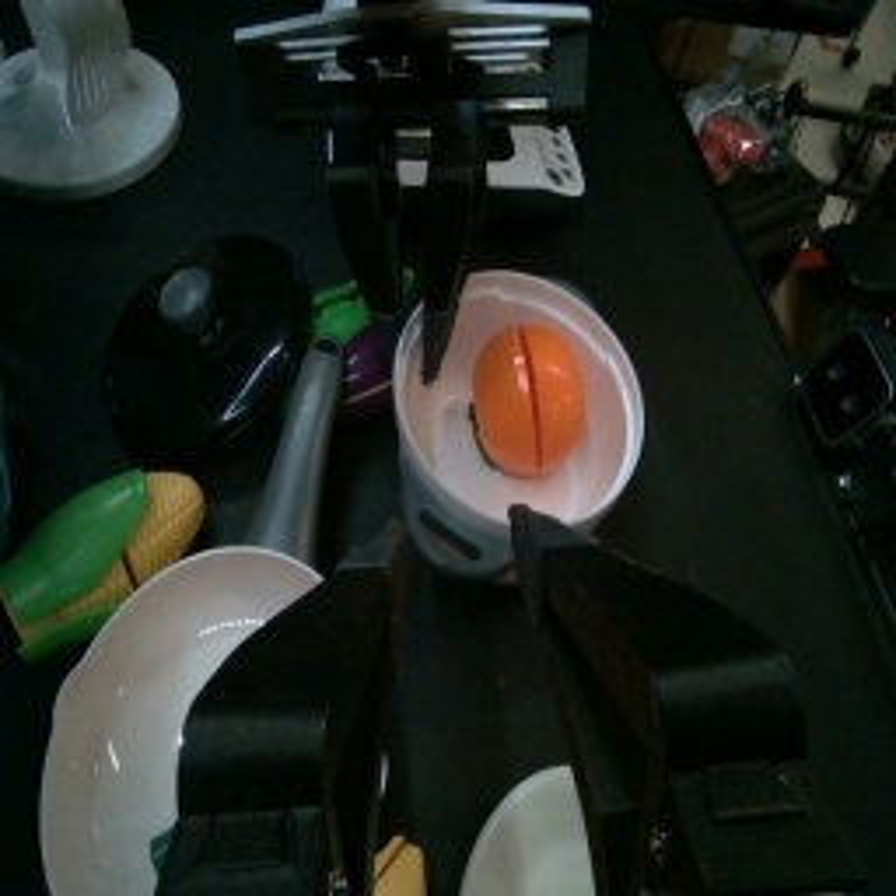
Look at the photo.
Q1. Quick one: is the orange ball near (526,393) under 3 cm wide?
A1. No

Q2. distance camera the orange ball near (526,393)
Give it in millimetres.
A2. 275

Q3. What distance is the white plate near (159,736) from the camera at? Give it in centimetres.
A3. 22.4

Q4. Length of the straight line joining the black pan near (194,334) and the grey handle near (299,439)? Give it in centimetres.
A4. 7.8

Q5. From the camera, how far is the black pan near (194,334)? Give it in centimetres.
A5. 28.5

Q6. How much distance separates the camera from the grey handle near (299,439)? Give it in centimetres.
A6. 26.2

